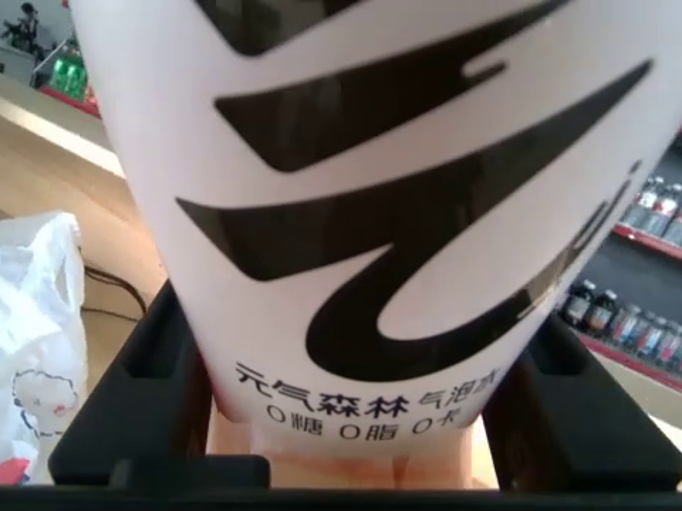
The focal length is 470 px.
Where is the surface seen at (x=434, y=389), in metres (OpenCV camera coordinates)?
(0.014, 0.021, 0.073)

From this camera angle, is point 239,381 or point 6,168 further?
point 6,168

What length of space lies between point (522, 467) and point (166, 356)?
6.6 cm

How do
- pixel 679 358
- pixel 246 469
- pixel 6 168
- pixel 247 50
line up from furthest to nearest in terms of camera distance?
pixel 679 358
pixel 6 168
pixel 246 469
pixel 247 50

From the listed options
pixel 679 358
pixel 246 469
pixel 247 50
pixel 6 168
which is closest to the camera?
pixel 247 50

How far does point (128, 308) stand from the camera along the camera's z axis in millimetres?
523

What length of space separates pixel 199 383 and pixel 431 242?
53 mm

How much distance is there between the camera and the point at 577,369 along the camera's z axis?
0.09m

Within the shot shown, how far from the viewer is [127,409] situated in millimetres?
71

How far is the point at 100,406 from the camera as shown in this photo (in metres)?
0.07

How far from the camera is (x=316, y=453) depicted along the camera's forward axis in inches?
3.29

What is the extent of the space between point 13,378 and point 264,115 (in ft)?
1.09

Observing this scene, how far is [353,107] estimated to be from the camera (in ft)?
0.14

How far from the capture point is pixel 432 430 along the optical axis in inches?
3.25

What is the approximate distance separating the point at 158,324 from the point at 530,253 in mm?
69

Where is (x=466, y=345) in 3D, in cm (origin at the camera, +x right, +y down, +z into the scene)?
(1.7, 1.3, 6.7)

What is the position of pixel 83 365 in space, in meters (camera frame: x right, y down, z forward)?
(-0.198, 0.085, 0.339)

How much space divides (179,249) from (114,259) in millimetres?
604

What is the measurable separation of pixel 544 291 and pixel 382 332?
2.3 centimetres

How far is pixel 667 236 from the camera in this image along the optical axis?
1.70 metres

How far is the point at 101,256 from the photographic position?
599 mm

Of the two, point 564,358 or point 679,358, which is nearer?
point 564,358

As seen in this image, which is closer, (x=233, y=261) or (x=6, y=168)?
(x=233, y=261)
